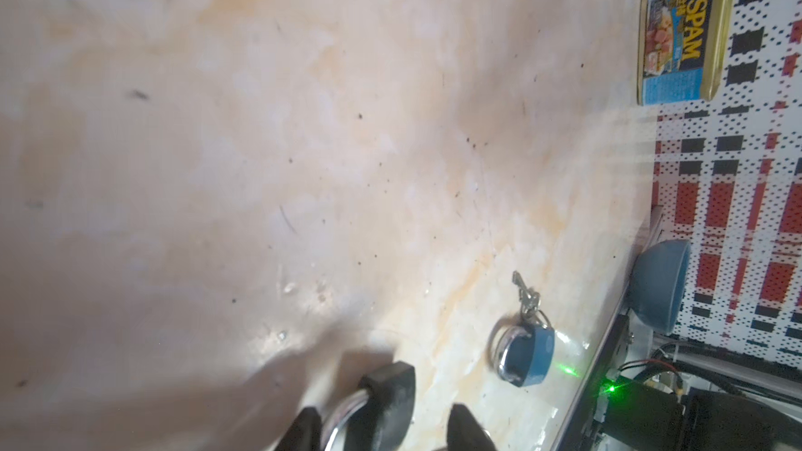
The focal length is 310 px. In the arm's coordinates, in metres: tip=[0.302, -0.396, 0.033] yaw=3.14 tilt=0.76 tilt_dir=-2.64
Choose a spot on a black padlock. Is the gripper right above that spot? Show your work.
Black padlock: at (379, 424)
Spot straight below the gripper: (370, 419)
Error right in the image ≈ 0.002 m
Error up in the image ≈ -0.002 m
Image right, in the arm's axes = (cos(yaw), sin(yaw)) = (cos(3.14), sin(3.14)) = (-1.000, 0.002)
Image up, in the arm's axes = (-sin(yaw), cos(yaw)) = (-0.002, -1.000)
Move = error right × image right + error up × image up = 0.002 × (-1.000, 0.002) + (-0.002) × (-0.002, -1.000) = (-0.002, 0.002) m
Goal = tip + move = (0.302, -0.396) + (-0.002, 0.002) = (0.300, -0.394) m
Distance to move = √((-0.002)² + 0.002²) = 0.003 m
Lined up (within 0.02 m)? 0.003 < 0.02, so yes
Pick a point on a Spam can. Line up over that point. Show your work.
Spam can: at (684, 7)
Spot straight below the gripper: (370, 419)
Error right in the image ≈ 0.305 m
Error up in the image ≈ 0.212 m
Image right, in the arm's axes = (cos(yaw), sin(yaw)) = (cos(3.14), sin(3.14)) = (-1.000, 0.002)
Image up, in the arm's axes = (-sin(yaw), cos(yaw)) = (-0.002, -1.000)
Move = error right × image right + error up × image up = 0.305 × (-1.000, 0.002) + 0.212 × (-0.002, -1.000) = (-0.305, -0.211) m
Goal = tip + move = (0.302, -0.396) + (-0.305, -0.211) = (-0.003, -0.607) m
Distance to move = √((-0.305)² + (-0.211)²) = 0.371 m
Lined up before the move (within 0.02 m)? 0.371 ≥ 0.02, so no
